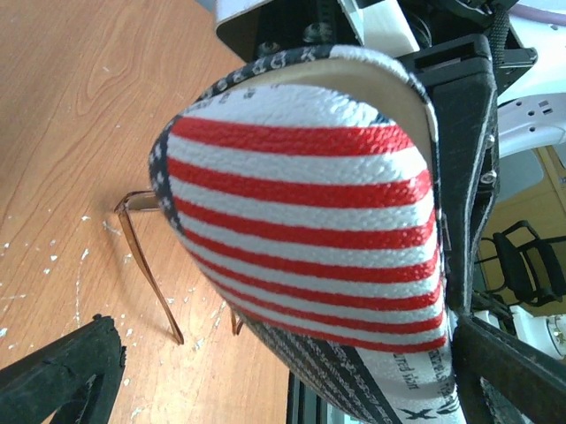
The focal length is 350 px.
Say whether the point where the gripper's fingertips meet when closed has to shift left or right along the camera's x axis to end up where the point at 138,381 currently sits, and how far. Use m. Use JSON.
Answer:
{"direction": "left", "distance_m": 0.125}

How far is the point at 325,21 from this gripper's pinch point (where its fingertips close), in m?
0.10

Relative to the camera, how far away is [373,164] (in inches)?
2.38

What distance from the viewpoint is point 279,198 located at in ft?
0.22

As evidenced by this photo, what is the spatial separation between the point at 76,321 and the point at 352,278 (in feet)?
0.96

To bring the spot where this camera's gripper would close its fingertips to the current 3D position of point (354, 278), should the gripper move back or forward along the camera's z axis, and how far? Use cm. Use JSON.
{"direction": "back", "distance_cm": 2.3}

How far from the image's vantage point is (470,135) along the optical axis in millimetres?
114

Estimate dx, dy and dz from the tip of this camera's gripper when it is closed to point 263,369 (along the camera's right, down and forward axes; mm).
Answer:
(-20, 142, 293)

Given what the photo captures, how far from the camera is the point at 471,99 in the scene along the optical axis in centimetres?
11.8

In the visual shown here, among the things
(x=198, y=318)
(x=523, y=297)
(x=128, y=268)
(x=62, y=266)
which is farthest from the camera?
(x=523, y=297)

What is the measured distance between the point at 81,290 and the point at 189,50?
0.37m

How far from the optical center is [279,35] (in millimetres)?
119

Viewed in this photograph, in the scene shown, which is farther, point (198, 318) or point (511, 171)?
point (511, 171)

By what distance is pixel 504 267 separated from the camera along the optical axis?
8.593ft

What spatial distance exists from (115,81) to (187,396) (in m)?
0.35

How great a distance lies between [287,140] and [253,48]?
8.0 cm

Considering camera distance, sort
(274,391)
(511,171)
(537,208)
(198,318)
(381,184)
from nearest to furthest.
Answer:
(381,184)
(198,318)
(274,391)
(511,171)
(537,208)

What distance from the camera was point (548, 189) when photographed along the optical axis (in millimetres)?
3101

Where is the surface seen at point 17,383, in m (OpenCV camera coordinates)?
(-0.046, 0.030, 0.061)

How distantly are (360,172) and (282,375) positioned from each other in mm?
394

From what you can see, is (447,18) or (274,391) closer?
(447,18)

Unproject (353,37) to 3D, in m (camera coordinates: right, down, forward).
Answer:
(0.026, -0.063, 0.123)

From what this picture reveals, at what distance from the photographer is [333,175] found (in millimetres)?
62

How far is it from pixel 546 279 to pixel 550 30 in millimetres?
3047

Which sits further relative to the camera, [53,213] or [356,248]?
[53,213]

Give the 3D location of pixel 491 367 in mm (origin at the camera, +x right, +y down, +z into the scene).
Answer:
(46, 34, 75)

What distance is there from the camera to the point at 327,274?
73 millimetres
